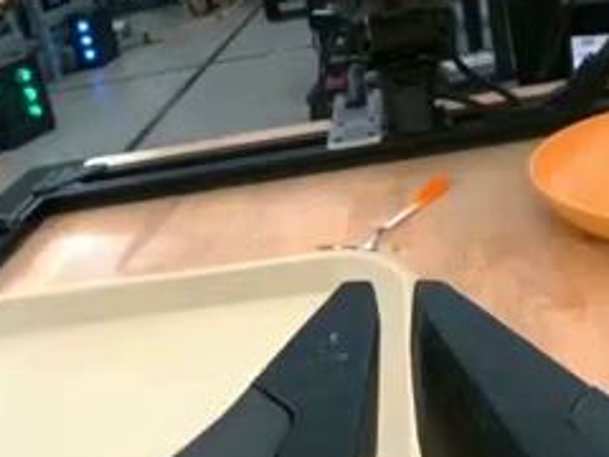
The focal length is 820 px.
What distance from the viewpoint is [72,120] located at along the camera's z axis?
4468mm

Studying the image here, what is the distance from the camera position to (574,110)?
733 millimetres

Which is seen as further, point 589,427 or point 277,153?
point 277,153

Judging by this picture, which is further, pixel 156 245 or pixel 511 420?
pixel 156 245

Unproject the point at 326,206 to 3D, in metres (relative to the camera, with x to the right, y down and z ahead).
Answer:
(0.018, -0.018, 0.681)

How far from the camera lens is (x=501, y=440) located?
70 mm

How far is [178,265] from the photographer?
62.9 centimetres

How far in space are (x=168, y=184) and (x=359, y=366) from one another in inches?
28.38

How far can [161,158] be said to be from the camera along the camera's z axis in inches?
33.30

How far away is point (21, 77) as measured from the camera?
4.404m

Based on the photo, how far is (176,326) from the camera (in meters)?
0.533

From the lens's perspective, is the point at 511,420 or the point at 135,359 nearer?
the point at 511,420

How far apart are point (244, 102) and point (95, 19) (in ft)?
6.234

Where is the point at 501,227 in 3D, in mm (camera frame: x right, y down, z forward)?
(138, -1, 575)

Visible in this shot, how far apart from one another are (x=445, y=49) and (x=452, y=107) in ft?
0.257

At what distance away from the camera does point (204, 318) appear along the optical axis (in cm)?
53.2

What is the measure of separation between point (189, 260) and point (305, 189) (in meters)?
0.143

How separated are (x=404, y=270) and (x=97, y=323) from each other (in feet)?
0.693

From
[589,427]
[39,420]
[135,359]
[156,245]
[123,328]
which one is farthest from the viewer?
[156,245]

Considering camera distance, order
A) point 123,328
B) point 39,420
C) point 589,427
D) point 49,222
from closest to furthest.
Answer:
point 589,427
point 39,420
point 123,328
point 49,222

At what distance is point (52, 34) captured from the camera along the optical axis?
507.0 centimetres

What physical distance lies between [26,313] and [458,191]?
335 mm

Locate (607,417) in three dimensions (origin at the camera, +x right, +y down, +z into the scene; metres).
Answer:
(0.025, 0.016, 0.069)
